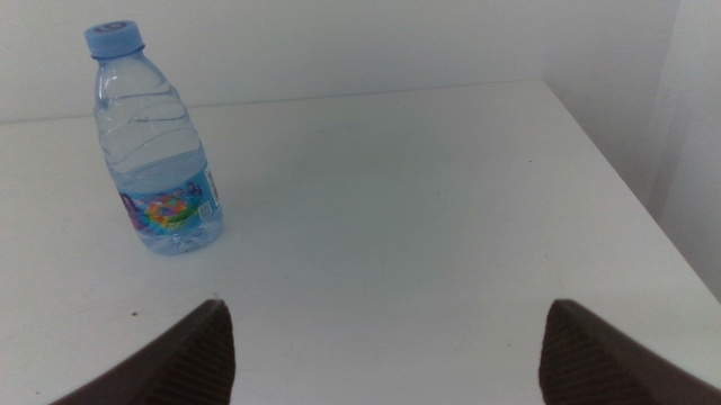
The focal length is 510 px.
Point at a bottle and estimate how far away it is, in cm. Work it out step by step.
Location: (151, 145)
Opposite edges: (102, 25), (192, 249)
Apparent size = √((192 − 102)² + (249 − 25)²) = 241 px
Actual size ≈ 16.2 cm
Distance from the camera = focal length × actual size ÷ apparent size = 510 × 16.2 ÷ 241 = 34.3 cm
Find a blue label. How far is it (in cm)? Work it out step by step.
Location: (169, 212)
Opposite edges: (130, 217), (215, 192)
Apparent size = √((215 − 130)² + (217 − 192)²) = 89 px
Actual size ≈ 6.1 cm
Distance from the camera = focal length × actual size ÷ apparent size = 510 × 6.1 ÷ 89 = 35.0 cm
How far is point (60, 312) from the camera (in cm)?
34.4
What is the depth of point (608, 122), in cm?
65.0
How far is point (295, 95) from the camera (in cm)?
61.8
